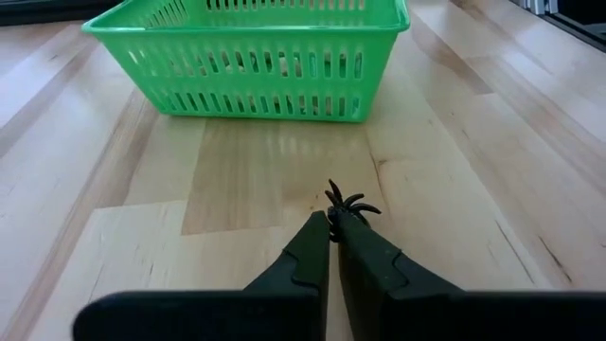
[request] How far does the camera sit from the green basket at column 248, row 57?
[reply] About 14.4 cm
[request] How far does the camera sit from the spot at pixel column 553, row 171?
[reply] About 14.0 cm
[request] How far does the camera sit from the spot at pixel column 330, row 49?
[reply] About 13.4 cm
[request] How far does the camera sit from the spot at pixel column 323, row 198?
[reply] About 13.6 cm
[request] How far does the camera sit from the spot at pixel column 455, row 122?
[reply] About 16.9 cm
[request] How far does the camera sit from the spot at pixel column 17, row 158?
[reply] About 16.8 cm
